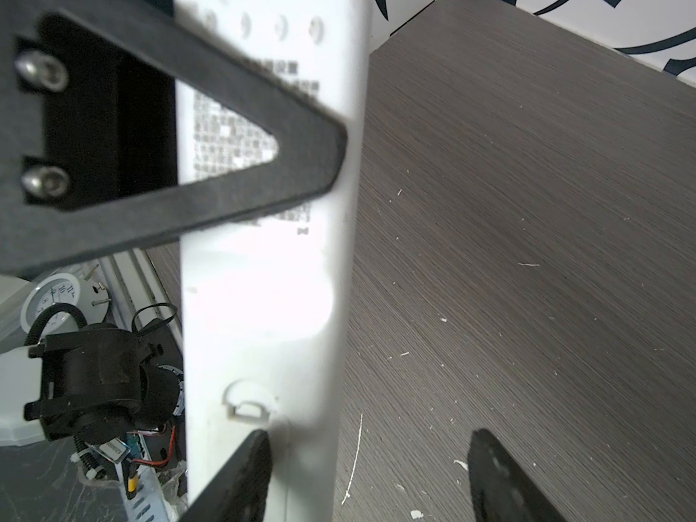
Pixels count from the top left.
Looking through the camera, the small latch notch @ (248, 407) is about 99 mm away.
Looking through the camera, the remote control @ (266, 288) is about 92 mm away.
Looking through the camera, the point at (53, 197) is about 78 mm away.
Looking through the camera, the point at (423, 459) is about 335 mm away.
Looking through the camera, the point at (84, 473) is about 414 mm away.
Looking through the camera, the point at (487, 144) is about 456 mm away.
